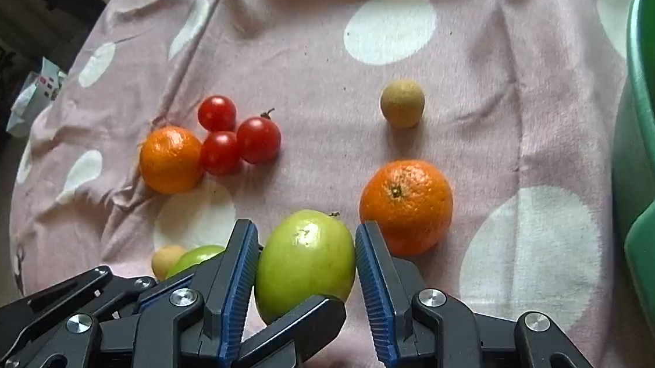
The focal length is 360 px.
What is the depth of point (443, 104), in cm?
19.8
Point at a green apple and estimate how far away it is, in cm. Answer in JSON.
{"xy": [307, 258], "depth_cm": 11.2}
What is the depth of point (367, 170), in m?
0.200
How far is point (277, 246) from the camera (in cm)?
11.7
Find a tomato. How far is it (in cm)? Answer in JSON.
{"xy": [216, 111], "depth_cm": 24.9}
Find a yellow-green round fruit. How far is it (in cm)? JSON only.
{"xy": [403, 98], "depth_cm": 18.7}
